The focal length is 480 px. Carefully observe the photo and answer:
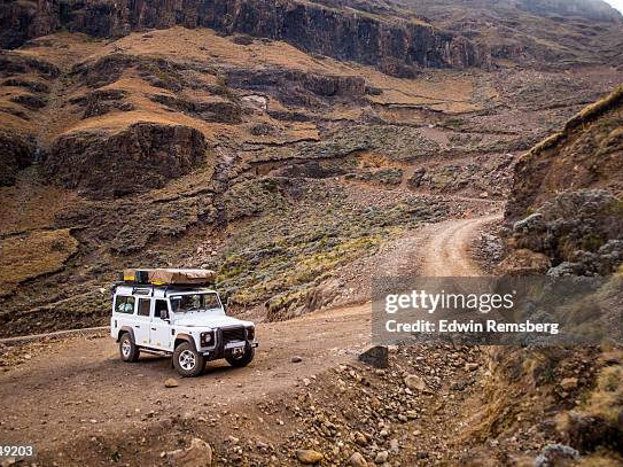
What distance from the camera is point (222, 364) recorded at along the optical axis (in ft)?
36.6

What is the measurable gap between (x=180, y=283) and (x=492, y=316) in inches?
280

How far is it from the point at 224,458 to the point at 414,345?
19.6 feet

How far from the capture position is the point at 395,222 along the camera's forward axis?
35.9m

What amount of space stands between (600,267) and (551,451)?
398 cm

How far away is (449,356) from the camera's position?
434 inches

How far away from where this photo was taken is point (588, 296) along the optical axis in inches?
294

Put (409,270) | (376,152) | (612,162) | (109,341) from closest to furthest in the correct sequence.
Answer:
(612,162)
(109,341)
(409,270)
(376,152)

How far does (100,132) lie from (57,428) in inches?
2060

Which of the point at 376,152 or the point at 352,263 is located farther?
the point at 376,152

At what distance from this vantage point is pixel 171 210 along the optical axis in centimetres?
4601

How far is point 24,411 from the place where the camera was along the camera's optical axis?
836cm

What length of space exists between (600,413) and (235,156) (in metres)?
54.3

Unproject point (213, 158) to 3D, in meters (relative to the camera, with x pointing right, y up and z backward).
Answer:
(-11.38, 8.70, -55.65)

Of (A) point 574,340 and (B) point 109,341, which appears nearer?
(A) point 574,340

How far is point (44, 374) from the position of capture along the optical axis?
1075 centimetres

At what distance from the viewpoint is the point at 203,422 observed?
7381 millimetres

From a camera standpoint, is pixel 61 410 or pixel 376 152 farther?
pixel 376 152

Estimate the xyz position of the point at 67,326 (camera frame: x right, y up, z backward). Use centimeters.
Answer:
(-1525, -580, -2972)

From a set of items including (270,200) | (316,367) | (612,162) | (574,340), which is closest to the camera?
(574,340)

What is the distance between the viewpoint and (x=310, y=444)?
7.41 metres

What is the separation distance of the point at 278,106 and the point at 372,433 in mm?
72503

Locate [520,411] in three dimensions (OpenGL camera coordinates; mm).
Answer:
(2842, -2420, -6521)
